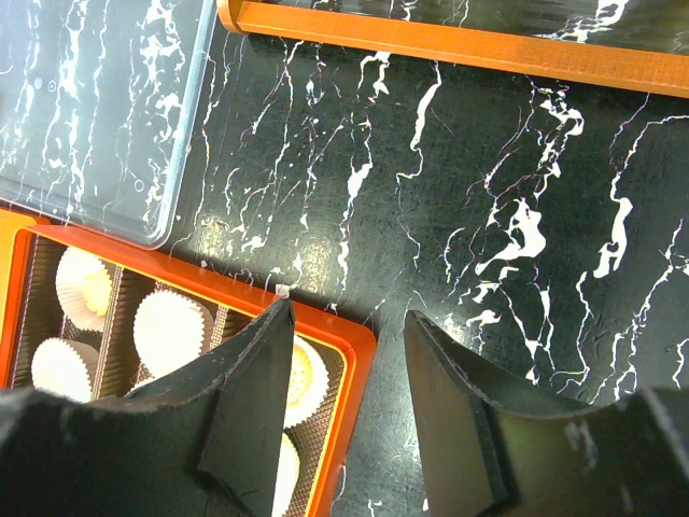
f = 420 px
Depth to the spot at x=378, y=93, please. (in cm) about 31.2 cm
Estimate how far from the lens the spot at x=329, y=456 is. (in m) about 0.274 m
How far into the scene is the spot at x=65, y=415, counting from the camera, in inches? about 1.5 in
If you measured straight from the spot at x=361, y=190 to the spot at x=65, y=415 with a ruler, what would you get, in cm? about 29.1 cm
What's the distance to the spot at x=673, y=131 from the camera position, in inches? about 10.0 in
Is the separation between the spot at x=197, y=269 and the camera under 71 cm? yes
